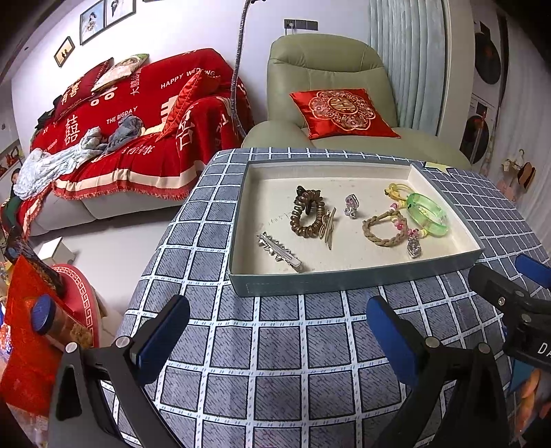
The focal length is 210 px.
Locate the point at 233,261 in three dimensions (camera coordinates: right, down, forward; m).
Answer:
(-0.038, 0.022, 0.177)

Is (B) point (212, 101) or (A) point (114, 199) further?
(A) point (114, 199)

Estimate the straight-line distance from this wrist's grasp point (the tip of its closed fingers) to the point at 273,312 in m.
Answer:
0.054

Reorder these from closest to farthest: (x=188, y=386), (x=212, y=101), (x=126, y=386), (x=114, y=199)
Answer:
(x=126, y=386) → (x=188, y=386) → (x=212, y=101) → (x=114, y=199)

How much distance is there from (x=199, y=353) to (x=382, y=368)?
0.149 metres

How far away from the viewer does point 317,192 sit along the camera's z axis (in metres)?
0.260

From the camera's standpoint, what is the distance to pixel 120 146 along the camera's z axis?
89.5 centimetres

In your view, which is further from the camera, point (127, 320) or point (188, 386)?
point (127, 320)

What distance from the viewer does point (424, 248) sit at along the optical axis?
211 mm

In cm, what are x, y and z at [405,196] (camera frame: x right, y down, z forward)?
(20.2, -6.2, 28.9)

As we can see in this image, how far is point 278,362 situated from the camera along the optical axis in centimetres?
14.2

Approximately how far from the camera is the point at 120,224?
113.1cm

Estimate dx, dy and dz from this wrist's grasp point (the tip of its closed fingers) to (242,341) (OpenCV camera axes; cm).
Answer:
(-2.9, 5.1, 2.5)

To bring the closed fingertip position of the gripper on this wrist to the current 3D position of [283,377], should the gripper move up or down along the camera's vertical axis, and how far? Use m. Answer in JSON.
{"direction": "down", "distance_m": 0.071}

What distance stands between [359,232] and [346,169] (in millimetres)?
136

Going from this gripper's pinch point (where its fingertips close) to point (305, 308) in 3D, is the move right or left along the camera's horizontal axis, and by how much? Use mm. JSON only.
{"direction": "right", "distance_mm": 24}

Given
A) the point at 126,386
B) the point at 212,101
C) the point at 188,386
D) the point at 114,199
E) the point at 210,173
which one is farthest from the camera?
the point at 114,199

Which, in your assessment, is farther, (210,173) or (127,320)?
(210,173)

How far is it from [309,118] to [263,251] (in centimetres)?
82.3

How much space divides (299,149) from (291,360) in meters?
0.396

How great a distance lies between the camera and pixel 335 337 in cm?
15.4

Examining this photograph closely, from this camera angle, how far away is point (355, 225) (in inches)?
9.54

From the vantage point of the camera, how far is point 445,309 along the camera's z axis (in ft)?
0.510

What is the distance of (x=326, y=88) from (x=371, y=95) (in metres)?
0.275

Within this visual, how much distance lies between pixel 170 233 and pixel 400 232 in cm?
28.0

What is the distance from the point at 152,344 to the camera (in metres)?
0.065

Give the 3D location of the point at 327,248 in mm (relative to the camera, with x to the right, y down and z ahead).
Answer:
(52, 14, 219)
